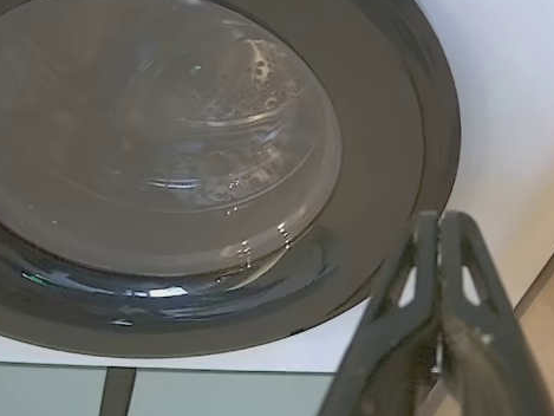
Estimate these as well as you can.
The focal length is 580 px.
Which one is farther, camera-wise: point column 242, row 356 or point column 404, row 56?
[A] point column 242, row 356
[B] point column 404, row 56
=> A
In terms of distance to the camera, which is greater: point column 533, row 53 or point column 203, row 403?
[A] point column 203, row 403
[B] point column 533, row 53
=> A
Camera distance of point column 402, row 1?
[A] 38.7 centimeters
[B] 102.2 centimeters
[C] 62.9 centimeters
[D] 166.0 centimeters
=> A
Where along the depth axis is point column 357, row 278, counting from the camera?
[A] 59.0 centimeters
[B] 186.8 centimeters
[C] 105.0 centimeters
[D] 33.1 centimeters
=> A
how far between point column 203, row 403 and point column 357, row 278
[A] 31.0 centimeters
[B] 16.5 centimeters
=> A
